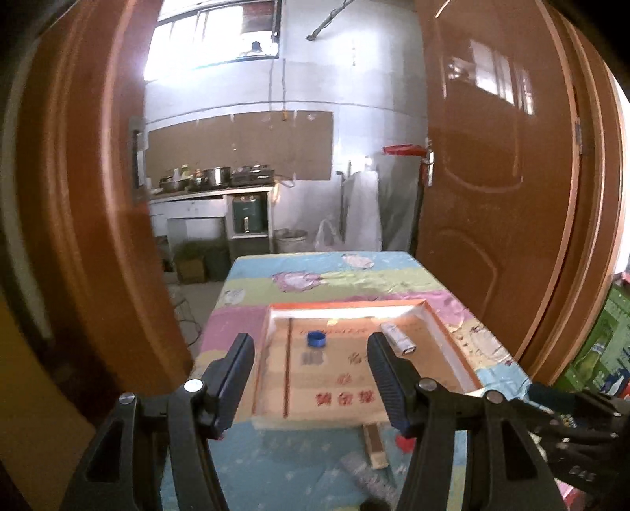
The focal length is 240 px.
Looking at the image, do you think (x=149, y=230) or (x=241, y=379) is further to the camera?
(x=149, y=230)

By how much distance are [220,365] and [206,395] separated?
1.8cm

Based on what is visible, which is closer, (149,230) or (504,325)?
(149,230)

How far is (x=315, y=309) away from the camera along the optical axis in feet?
1.412

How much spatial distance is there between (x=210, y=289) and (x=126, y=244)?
1698 millimetres

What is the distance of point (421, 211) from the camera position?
1189 millimetres

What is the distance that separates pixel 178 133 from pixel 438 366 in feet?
8.150

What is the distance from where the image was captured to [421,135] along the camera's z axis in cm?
195.6

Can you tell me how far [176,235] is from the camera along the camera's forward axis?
5.761ft

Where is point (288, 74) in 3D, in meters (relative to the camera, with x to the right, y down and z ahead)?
(-0.218, -1.807, 1.611)

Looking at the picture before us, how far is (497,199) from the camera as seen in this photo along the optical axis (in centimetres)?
58.3

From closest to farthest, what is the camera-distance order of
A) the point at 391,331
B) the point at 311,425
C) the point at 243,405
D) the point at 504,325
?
1. the point at 311,425
2. the point at 243,405
3. the point at 391,331
4. the point at 504,325

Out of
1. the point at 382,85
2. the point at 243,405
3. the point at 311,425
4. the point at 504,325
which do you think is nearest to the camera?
the point at 311,425

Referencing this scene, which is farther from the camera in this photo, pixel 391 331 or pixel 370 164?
pixel 370 164

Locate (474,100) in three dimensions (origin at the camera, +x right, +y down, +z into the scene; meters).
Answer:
(0.591, -0.634, 0.552)

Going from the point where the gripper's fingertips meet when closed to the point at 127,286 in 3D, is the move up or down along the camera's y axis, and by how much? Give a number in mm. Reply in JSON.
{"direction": "up", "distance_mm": 23}

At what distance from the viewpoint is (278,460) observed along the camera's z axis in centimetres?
20.2

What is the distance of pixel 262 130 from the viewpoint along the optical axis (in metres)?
1.831

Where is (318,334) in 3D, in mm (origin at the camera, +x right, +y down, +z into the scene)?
(9, 93, 372)

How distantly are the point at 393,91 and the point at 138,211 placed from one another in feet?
8.165

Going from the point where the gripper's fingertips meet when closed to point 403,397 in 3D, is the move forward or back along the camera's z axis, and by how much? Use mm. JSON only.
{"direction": "back", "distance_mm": 60}

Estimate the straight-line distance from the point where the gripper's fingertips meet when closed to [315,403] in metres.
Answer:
0.192

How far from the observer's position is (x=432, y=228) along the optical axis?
106.4cm

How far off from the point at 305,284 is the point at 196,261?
1.533 m

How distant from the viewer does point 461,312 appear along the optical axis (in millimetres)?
449

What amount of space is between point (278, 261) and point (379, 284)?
28.3cm

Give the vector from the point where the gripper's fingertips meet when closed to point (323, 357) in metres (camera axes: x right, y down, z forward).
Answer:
(0.017, 0.086, 0.210)
